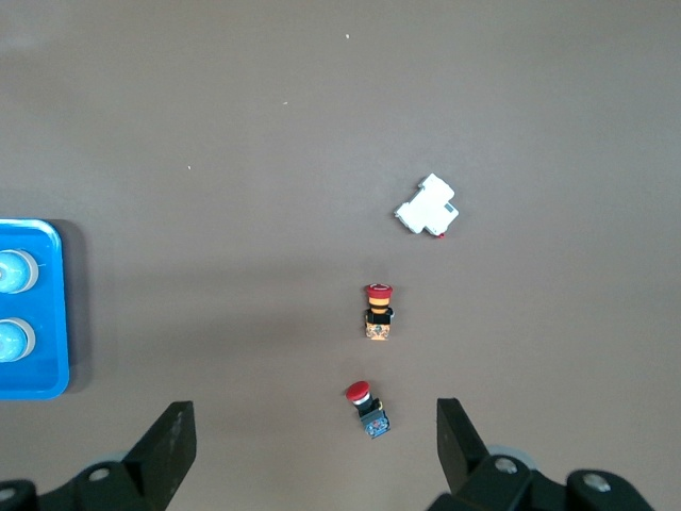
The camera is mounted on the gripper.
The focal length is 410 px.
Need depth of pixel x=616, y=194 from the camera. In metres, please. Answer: Close to 0.602 metres.
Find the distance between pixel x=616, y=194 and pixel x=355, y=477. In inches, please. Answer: I'd say 23.0 inches.
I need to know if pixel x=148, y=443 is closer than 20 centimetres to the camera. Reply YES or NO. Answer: YES
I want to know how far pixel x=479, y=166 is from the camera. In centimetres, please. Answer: 59.8 centimetres.
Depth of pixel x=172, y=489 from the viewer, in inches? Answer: I'd say 5.0 inches.
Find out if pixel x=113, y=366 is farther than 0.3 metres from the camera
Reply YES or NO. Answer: YES
